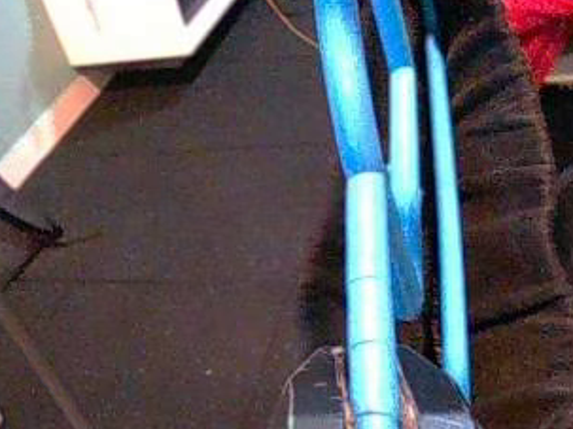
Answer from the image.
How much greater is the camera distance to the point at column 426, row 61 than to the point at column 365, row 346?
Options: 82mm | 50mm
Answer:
82mm
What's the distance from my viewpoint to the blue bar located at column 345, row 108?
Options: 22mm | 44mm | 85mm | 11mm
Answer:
85mm
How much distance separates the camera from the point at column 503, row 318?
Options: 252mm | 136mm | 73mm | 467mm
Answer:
136mm
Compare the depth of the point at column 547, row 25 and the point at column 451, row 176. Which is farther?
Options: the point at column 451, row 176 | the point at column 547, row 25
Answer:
the point at column 547, row 25
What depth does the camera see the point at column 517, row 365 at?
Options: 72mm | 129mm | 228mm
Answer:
129mm
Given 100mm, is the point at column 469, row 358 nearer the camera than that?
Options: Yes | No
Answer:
No
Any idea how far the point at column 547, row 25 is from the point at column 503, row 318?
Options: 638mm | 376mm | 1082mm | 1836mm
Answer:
1082mm
